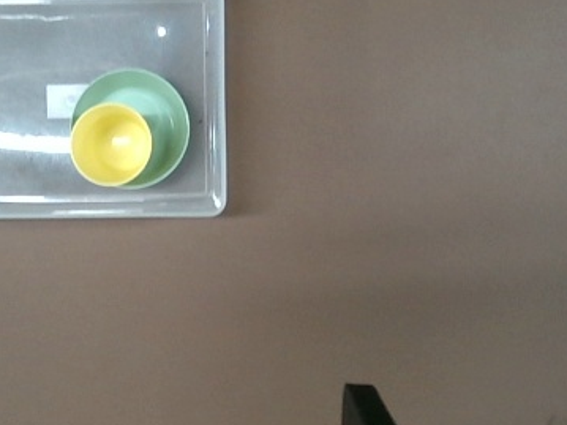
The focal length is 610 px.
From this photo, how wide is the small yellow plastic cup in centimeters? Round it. Roughly 7 cm.
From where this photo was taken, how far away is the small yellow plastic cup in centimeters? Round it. Roughly 57 cm.
